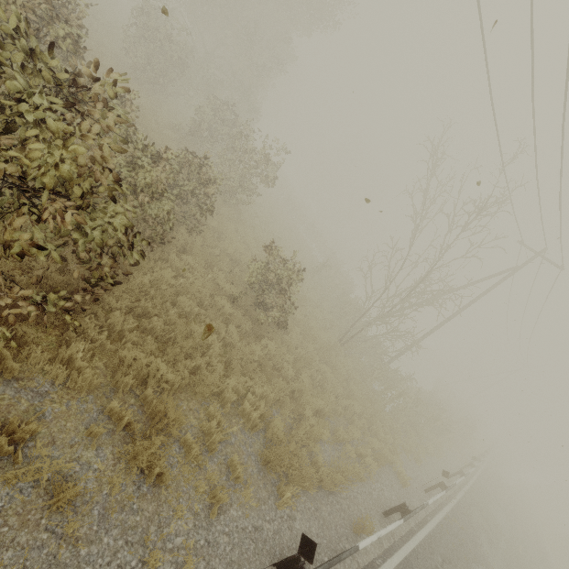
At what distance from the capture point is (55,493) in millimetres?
3169

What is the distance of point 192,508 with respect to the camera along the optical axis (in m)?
4.29

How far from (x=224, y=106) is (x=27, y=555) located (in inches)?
782

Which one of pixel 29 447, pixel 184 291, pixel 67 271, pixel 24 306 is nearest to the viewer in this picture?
pixel 29 447

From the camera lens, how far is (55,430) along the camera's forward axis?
3630mm

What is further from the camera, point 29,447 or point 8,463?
point 29,447

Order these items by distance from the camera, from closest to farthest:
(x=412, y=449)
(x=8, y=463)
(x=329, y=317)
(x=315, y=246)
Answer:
1. (x=8, y=463)
2. (x=412, y=449)
3. (x=329, y=317)
4. (x=315, y=246)

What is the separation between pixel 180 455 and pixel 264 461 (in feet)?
6.21

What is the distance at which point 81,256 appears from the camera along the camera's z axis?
4.07 metres

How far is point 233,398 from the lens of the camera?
6251 mm

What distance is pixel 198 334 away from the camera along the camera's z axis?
20.6ft

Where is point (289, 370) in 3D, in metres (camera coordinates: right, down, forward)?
(0.15, 2.64, 8.93)

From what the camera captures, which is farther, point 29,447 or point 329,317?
point 329,317

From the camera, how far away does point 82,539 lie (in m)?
3.18

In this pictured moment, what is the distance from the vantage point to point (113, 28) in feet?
68.8

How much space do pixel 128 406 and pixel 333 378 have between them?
8645mm

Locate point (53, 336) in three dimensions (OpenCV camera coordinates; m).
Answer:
(-3.56, 0.81, 4.54)

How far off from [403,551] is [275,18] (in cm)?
3199

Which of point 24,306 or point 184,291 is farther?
point 184,291

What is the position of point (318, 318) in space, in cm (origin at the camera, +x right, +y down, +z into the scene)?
(175, 175, 1503)

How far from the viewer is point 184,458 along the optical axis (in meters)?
4.70
